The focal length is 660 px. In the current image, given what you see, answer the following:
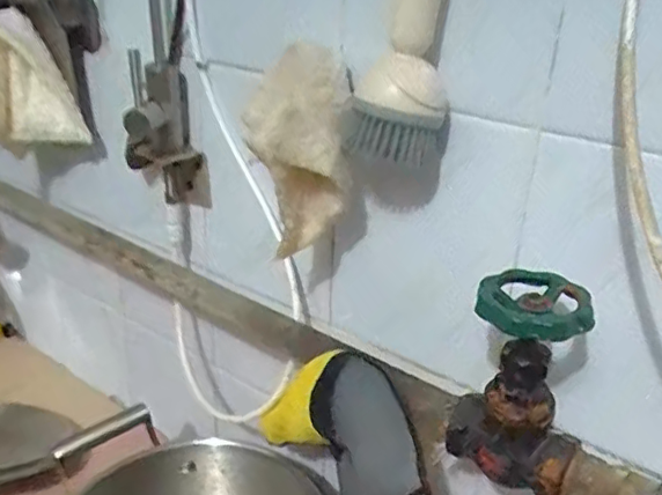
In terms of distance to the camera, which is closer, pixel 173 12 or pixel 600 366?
pixel 600 366

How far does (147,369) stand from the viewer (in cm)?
93.6

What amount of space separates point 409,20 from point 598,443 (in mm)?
290

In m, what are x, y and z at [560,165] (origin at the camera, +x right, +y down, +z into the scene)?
(0.136, -0.048, 0.386)

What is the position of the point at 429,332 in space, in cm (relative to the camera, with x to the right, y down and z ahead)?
(7.3, 6.3, 48.6)

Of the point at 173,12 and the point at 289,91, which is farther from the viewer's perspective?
the point at 173,12

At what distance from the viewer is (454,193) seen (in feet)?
1.427

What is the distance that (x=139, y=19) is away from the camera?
66.9 cm

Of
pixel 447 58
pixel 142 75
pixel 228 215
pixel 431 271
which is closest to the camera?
pixel 447 58

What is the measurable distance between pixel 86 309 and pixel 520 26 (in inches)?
26.91

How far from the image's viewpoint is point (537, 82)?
1.238ft

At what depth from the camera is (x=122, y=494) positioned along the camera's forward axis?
575mm

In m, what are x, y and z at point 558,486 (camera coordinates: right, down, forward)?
(0.125, 0.132, 0.361)

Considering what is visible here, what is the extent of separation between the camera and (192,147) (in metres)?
0.577

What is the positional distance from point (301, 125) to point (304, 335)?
16.8 centimetres

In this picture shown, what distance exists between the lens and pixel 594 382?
0.414m

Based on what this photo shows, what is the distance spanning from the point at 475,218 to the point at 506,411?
0.128 metres

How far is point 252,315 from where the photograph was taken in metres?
0.506

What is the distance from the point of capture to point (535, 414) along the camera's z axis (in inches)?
14.56

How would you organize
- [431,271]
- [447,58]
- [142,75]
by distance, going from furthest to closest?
[142,75], [431,271], [447,58]

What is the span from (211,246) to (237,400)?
174 mm

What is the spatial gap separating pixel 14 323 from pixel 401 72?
79.8cm

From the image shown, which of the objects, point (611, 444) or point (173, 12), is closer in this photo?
point (611, 444)
